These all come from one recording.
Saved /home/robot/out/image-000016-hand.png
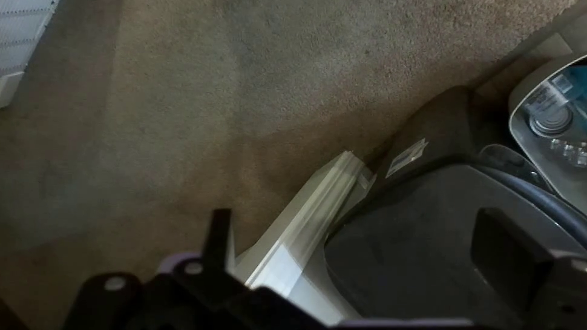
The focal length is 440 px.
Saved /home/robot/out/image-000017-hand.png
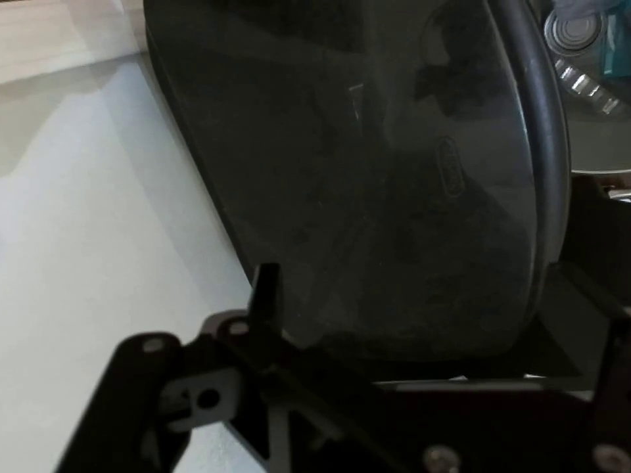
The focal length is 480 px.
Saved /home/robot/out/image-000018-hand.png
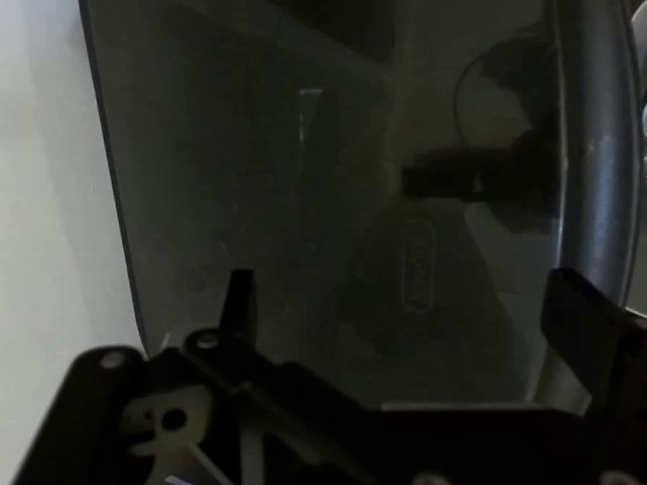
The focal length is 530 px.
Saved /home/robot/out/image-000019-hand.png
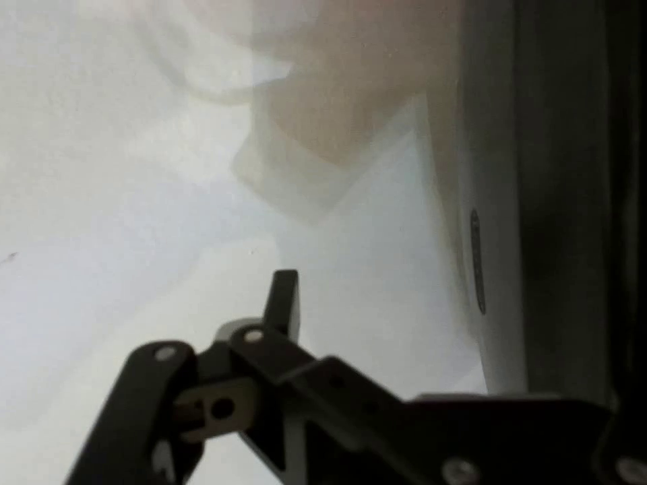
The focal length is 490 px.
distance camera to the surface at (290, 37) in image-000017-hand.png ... 33.3cm.
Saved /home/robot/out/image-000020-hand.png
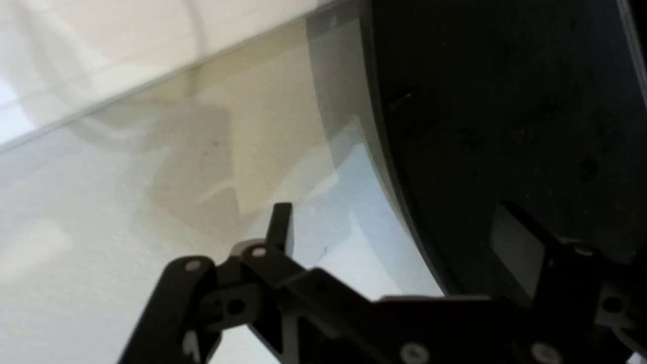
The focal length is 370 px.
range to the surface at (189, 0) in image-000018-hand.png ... 25.1cm.
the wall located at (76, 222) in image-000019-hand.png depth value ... 25.5cm.
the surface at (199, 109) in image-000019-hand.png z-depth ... 28.0cm.
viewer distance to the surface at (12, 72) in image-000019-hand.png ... 22.8cm.
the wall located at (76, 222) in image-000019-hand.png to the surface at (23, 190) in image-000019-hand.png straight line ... 2.7cm.
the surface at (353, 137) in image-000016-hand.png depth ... 127.6cm.
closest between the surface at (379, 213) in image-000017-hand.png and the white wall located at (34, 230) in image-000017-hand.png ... The surface at (379, 213) in image-000017-hand.png.
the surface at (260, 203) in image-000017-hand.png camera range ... 42.7cm.
